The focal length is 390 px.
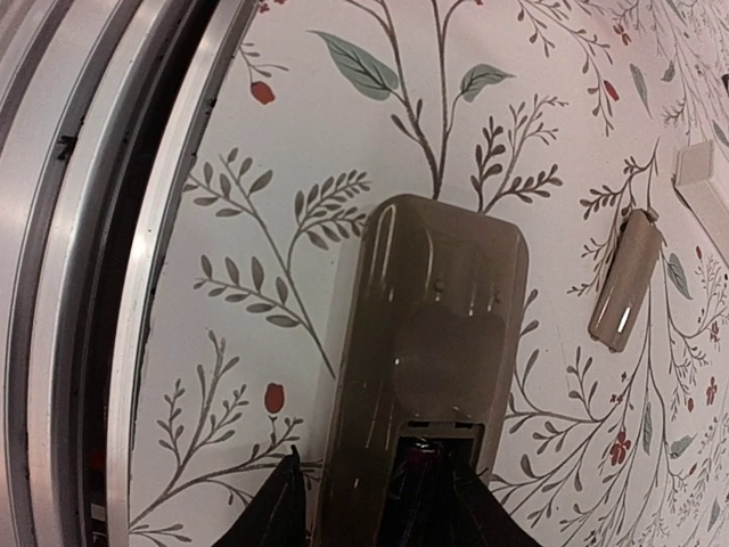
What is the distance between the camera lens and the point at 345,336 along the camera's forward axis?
0.313 ft

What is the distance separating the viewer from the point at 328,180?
0.107m

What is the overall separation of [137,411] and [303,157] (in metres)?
0.086

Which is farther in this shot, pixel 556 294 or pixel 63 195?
pixel 556 294

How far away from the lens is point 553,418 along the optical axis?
0.404 feet

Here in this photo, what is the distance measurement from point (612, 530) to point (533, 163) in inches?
6.82

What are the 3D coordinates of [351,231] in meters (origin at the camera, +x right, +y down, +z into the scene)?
(-0.004, -0.011, 0.108)

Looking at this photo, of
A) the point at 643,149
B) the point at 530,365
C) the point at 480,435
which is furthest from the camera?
the point at 643,149

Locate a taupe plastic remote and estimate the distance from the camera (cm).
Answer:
(427, 342), 8.8 cm

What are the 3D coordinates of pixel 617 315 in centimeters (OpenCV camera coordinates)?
(9.9, 1.7, 13.0)

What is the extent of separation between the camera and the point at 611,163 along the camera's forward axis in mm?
140

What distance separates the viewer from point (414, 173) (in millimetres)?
114

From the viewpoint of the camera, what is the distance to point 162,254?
0.096 metres

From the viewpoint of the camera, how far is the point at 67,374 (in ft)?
0.285

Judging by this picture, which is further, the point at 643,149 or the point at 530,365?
the point at 643,149

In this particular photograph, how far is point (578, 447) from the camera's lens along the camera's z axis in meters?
0.126

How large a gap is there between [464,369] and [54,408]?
0.115 metres

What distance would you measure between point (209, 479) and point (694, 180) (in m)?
0.237
